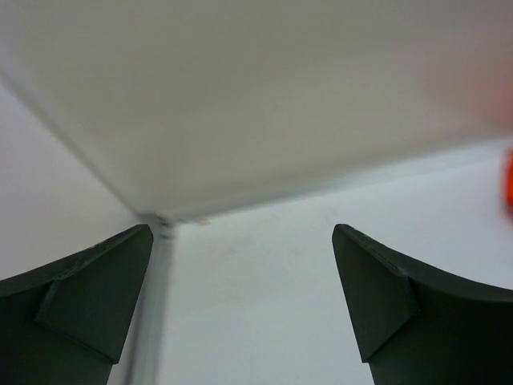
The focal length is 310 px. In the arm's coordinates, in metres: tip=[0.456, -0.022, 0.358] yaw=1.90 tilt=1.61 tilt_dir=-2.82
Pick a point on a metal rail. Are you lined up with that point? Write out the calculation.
Metal rail: at (152, 322)
Where the gripper would land, going straight down: (321, 381)
Error right in the image: about -0.260 m
Error up in the image: about 0.100 m
Image right, in the arm's axes = (cos(yaw), sin(yaw)) = (cos(1.90), sin(1.90)) = (-0.323, 0.946)
Image up, in the arm's axes = (-sin(yaw), cos(yaw)) = (-0.946, -0.323)
Move = error right * image right + error up * image up = -0.260 * (-0.323, 0.946) + 0.100 * (-0.946, -0.323) = (-0.011, -0.278) m
New position = tip + move = (0.456, -0.022) + (-0.011, -0.278) = (0.445, -0.300) m
Distance to move = sqrt((-0.011)^2 + (-0.278)^2) = 0.278 m
Lined up (within 0.02 m)? 0.278 >= 0.02, so no
